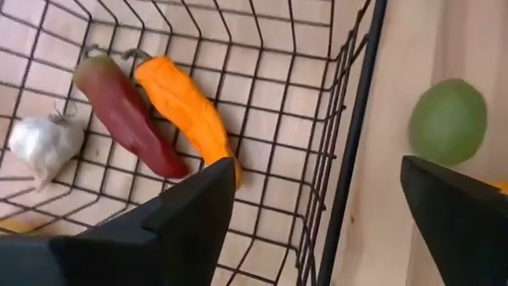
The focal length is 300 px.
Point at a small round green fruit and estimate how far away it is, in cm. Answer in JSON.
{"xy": [448, 123], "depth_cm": 18.8}
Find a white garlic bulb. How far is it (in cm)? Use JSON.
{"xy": [41, 145], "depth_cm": 22.8}
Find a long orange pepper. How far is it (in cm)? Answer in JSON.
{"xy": [184, 107], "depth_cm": 22.6}
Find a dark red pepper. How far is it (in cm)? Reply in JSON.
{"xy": [126, 114], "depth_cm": 23.1}
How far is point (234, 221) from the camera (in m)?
0.244
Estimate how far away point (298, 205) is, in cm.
23.7
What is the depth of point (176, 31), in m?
0.271
